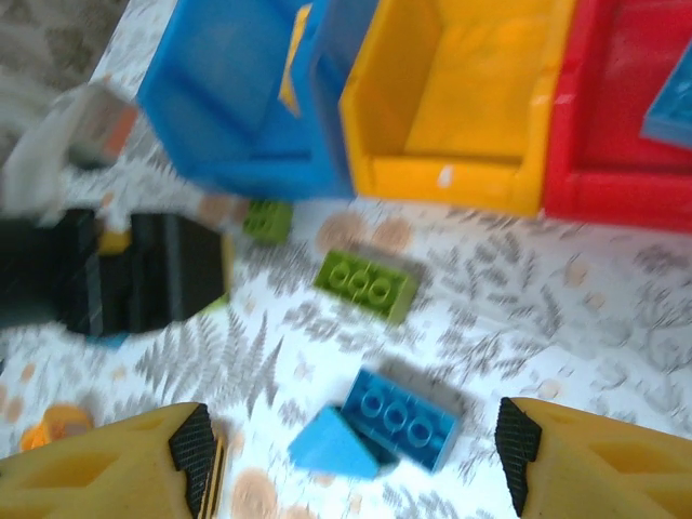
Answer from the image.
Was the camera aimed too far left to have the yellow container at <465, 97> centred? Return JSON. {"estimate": "yes"}
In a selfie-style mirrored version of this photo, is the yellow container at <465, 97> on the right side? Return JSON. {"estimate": "no"}
